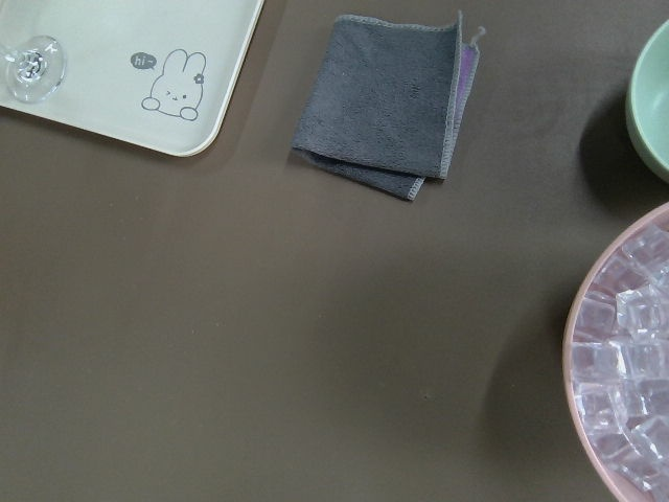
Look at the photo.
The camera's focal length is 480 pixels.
Operator: Now find how far the surface at (375,135) is from the surface at (461,252). Roughly is fine. Spell it out.
Robot: one hundred fourteen millimetres
Operator: The surface at (394,278) — depth? Roughly is fine. Spell it out.
Robot: three hundred seventy-six millimetres
Operator: How far is it from the surface at (48,367) over to the surface at (59,181)? Roughly is fine. Spell it out.
Robot: one hundred seventy-two millimetres
Operator: From this vantage point, how far off is the surface at (461,252)? Roughly is fine. Spell it out.
Robot: three hundred sixty-seven millimetres
Operator: How far away from the viewer does the surface at (59,181) sit? Roughly is fine. Spell it out.
Robot: four hundred fifty-six millimetres
Operator: How far is the surface at (442,347) from me, looking through this camera? Roughly is fine. Spell it out.
Robot: three hundred sixty-one millimetres
Operator: What's the camera depth reading for the surface at (375,135)? Roughly is fine. Spell it out.
Robot: three hundred eighty-three millimetres
Operator: Is the surface at (557,316) or is the surface at (48,367) the farther one from the camera?
Robot: the surface at (48,367)
